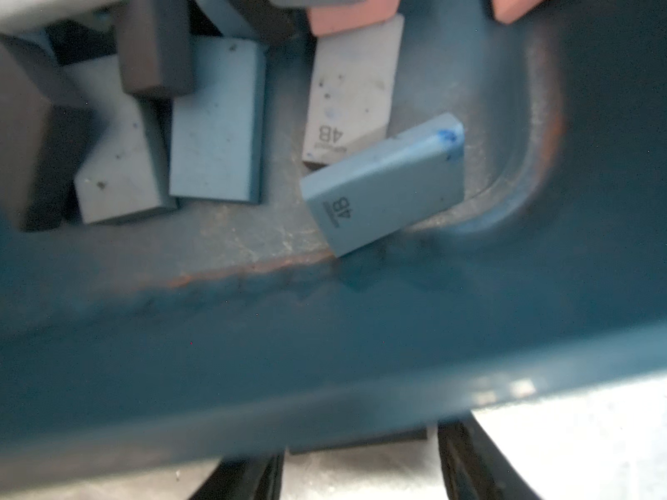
Input: If a scanner bar swept this photo starting at its right side, which would it pass over sooner, the dark brown rectangular eraser at <152, 23> or the pink rectangular eraser at <329, 19>?
Output: The pink rectangular eraser
Input: On a slide of this picture viewed from its reverse side, which way from the dark brown rectangular eraser at <152, 23> is the pale eraser at <354, 56>, left or right?
Output: Left
